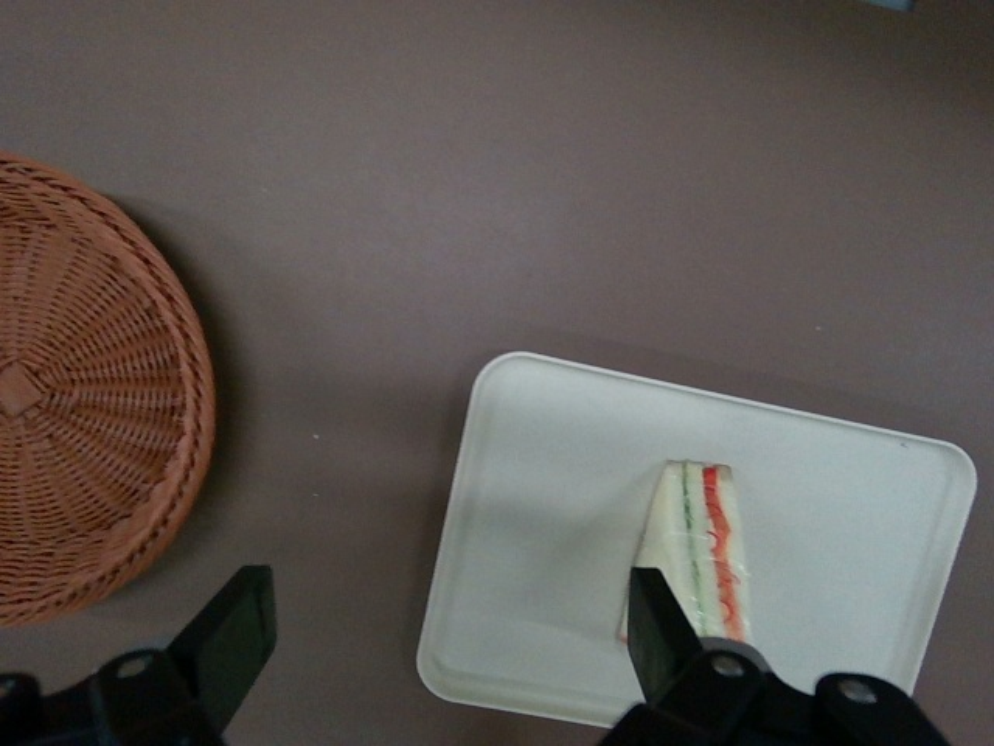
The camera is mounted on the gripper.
1. Figure out the distance from the fingertips to the sandwich @ (702,544). [centimetres]
Approx. 27.7 centimetres
2. How far must I translate sideways so my jaws align with the reddish-brown wicker basket @ (79,451), in centimetres?
27.2 centimetres left
3. Are the gripper fingertips closer than 45 centimetres to the cream tray @ (544,498)? (yes/no)
Yes
4. How much more forward travel do the fingers need to be level with the reddish-brown wicker basket @ (79,451), in centimetres?
Approx. 24.2 centimetres
